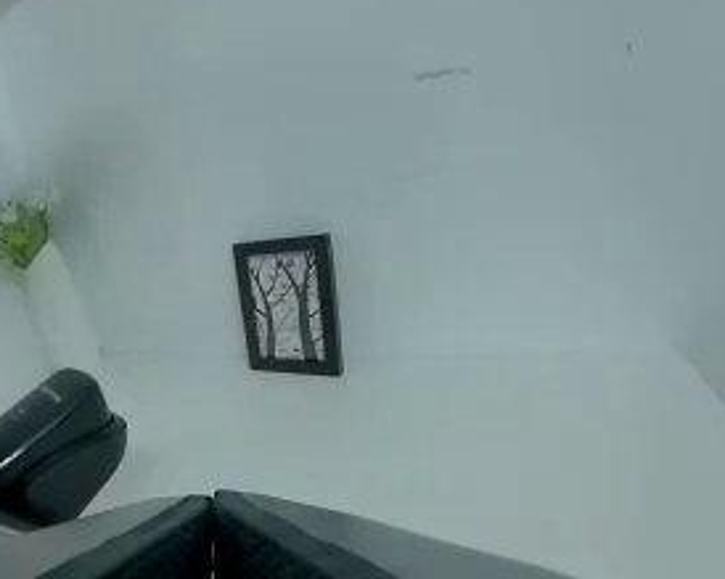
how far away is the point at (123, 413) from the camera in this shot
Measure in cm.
37.7 centimeters
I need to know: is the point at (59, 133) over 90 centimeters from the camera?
No
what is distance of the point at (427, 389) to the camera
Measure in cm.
39.5 centimeters
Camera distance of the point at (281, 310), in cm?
43.1 centimeters
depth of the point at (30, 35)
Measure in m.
0.361 meters
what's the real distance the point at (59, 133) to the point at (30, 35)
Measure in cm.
15.4 centimeters
